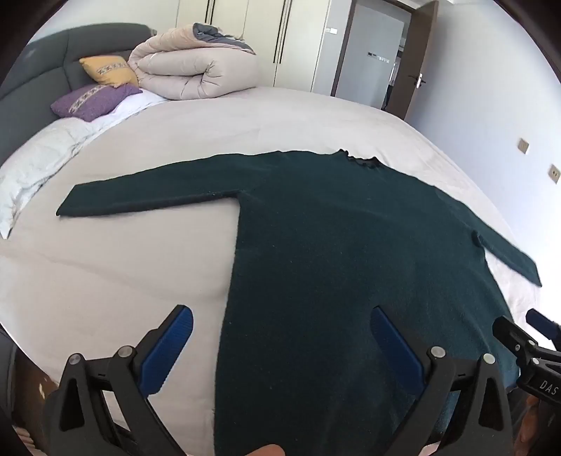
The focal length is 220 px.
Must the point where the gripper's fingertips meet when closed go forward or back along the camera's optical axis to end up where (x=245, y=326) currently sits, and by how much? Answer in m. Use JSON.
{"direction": "forward", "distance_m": 0.050}

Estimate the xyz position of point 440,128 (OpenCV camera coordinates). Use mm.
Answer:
(1485, -1042, 1367)

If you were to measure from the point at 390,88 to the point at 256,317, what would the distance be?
4.136 m

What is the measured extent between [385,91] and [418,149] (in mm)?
3354

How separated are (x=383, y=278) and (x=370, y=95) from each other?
3.863 metres

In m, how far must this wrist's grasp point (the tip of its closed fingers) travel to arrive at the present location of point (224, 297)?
0.092

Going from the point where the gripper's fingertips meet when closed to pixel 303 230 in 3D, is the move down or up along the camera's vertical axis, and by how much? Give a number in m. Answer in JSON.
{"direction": "up", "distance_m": 0.048}

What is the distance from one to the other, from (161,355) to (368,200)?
34.3cm

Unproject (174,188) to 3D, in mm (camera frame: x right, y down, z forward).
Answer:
(-167, -84, 301)

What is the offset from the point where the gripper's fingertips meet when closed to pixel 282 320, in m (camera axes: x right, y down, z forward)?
(0.002, 0.038, 0.058)

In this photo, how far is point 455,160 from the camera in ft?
4.104

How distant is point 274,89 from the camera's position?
1129mm

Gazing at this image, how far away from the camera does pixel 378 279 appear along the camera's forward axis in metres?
0.234

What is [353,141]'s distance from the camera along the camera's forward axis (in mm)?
567

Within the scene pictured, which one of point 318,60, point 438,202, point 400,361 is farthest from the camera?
point 318,60

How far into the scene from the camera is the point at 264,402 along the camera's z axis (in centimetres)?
13.5

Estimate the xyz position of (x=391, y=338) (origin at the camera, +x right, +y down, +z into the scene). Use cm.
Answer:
(4.9, 4.3, 8.0)

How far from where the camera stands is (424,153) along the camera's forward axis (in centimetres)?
65.9

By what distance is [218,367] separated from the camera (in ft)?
0.496

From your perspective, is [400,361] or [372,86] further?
[372,86]

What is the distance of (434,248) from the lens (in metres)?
0.285

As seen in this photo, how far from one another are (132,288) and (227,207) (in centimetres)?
16.8

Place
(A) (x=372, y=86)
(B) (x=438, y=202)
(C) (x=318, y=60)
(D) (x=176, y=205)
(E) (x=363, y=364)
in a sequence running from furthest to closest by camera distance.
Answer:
(A) (x=372, y=86), (C) (x=318, y=60), (B) (x=438, y=202), (D) (x=176, y=205), (E) (x=363, y=364)

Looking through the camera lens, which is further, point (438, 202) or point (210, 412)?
point (438, 202)

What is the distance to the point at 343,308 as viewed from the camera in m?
0.203

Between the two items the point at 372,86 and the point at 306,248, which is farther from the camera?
the point at 372,86

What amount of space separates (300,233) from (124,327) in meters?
0.228
